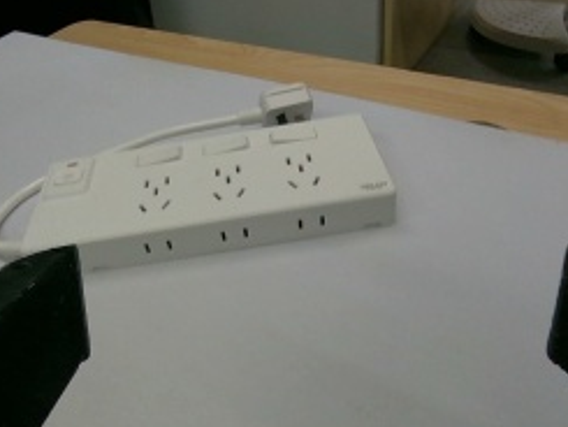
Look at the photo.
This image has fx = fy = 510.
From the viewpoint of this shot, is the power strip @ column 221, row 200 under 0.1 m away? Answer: No
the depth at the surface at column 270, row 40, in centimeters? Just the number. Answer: 170.3
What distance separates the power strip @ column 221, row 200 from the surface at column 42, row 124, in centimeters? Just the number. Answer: 23.4
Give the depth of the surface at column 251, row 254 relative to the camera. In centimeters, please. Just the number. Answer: 28.8
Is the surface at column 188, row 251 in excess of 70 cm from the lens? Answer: No
